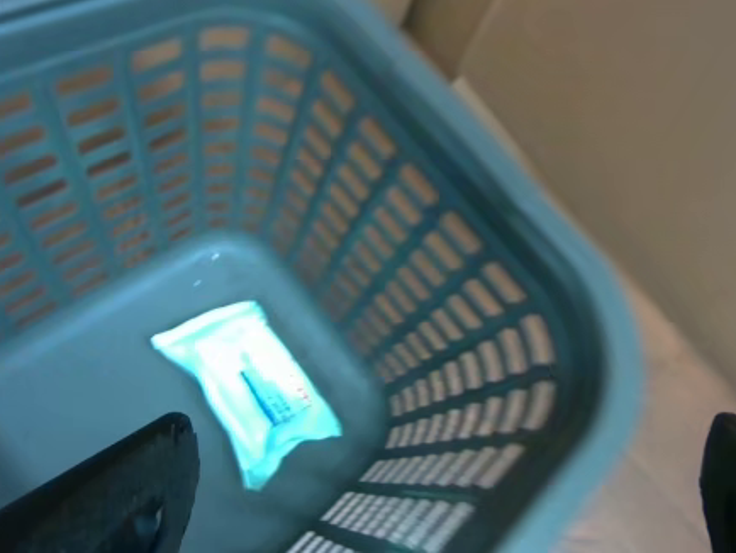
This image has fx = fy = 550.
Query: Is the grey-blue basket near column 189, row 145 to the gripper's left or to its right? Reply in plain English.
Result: It's left for the grey-blue basket.
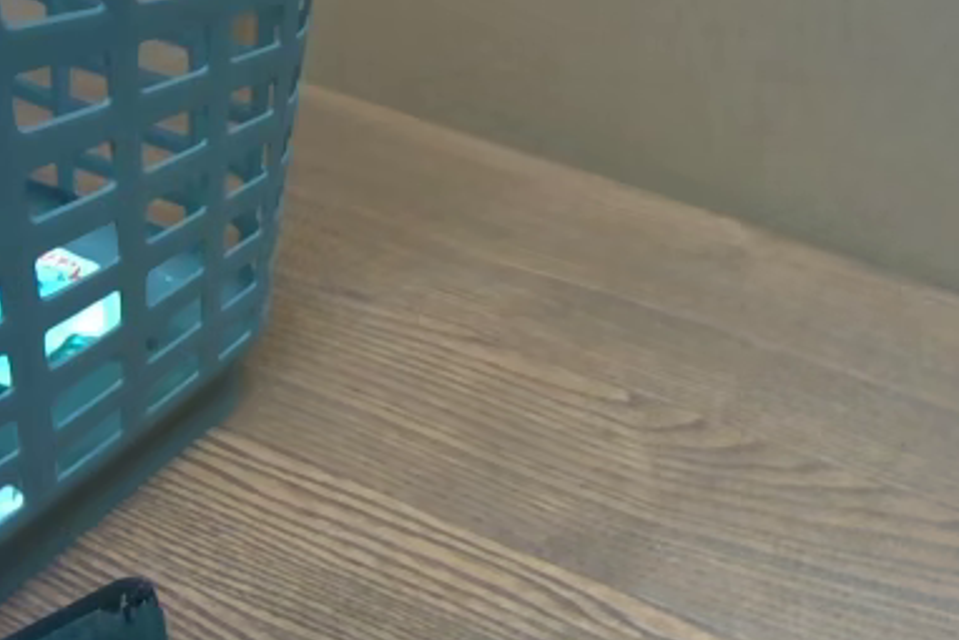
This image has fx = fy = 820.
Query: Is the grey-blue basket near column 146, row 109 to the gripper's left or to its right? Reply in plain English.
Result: It's left for the grey-blue basket.
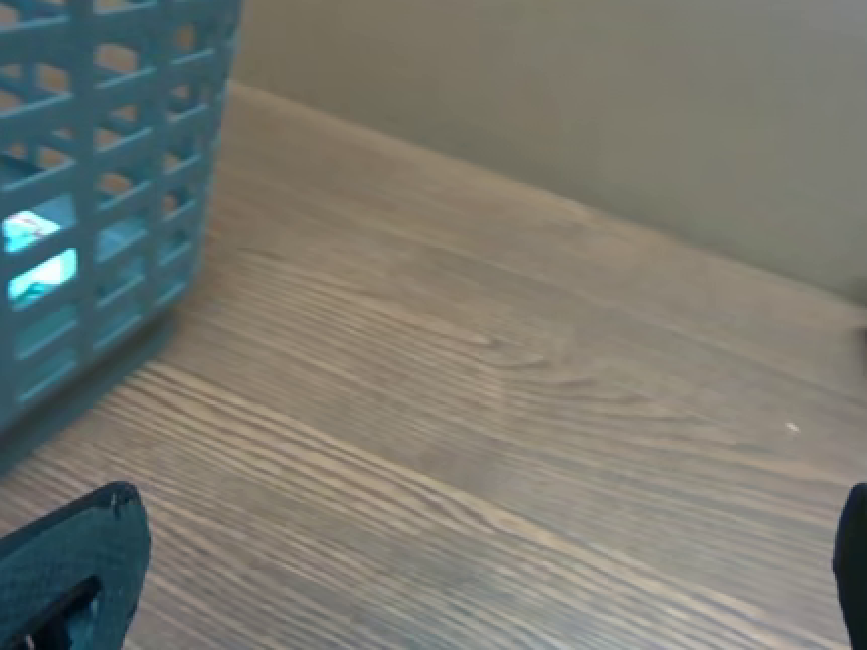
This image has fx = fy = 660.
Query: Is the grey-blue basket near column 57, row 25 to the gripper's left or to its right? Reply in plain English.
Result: It's left for the grey-blue basket.
